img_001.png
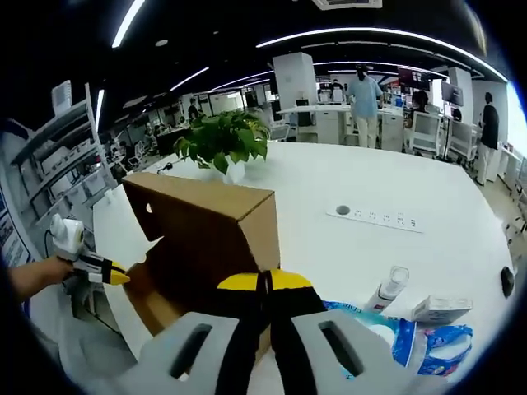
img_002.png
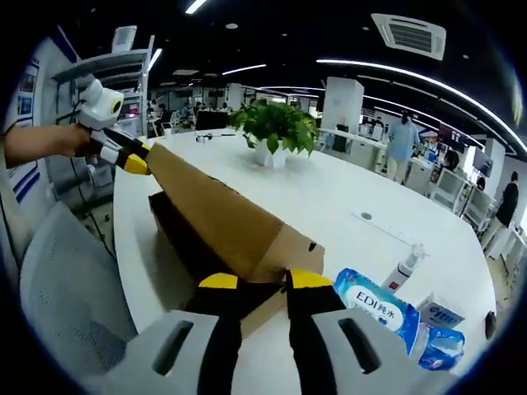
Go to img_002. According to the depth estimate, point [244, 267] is 9 centimeters from the camera.
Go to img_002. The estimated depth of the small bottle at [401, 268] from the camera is 18 centimeters.
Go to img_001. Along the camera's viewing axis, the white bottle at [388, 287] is 15 centimeters out.
